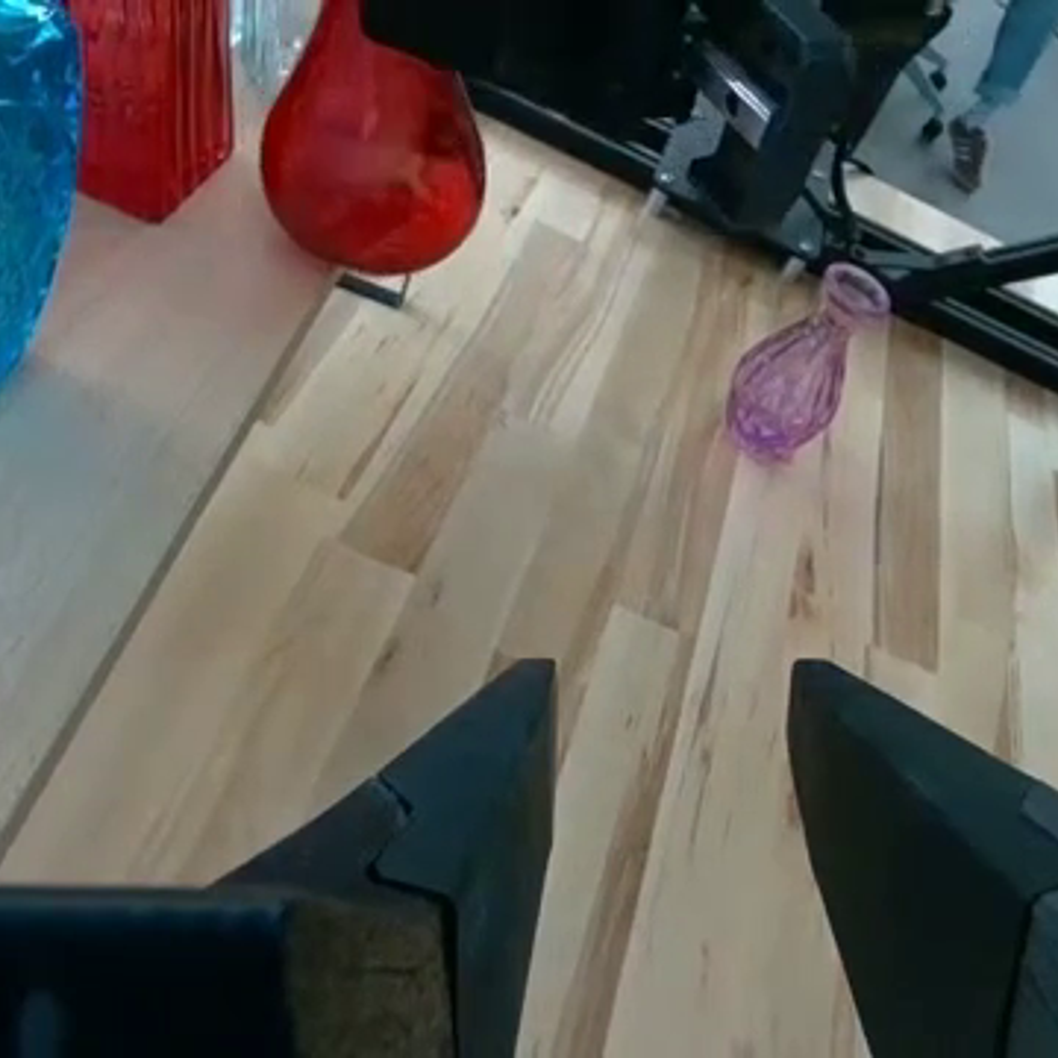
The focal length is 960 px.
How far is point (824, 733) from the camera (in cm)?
9.3
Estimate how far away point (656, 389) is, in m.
0.555
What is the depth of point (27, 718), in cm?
19.7
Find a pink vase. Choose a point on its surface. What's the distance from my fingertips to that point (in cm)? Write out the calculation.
Where the fingertips would meet: at (688, 704), depth ~ 11.0 cm
Pink vase: at (786, 380), depth ~ 51.8 cm
Forward = object depth - fingertip depth = 51.8 - 11.0 = 40.8 cm
Right of the fingertips ~ 9.1 cm
Down from the fingertips ~ -10.4 cm
Distance = sqrt(forward**2 + right**2 + down**2) = sqrt(40.8**2 + 9.1**2 + (-10.4)**2) = 43.1 cm
